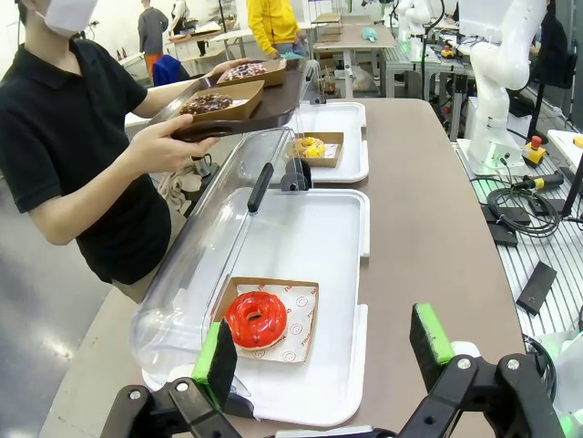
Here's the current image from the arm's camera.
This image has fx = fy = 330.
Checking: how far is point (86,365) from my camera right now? The camera is 134.9 cm from point (86,365).
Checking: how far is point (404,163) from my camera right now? The camera is 75.8 cm from point (404,163).
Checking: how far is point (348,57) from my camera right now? The camera is 223.0 cm from point (348,57).
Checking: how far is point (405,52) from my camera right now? The camera is 240.5 cm from point (405,52).
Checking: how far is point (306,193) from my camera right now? The camera is 67.3 cm from point (306,193).
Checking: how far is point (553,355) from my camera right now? The camera is 45.7 cm from point (553,355).
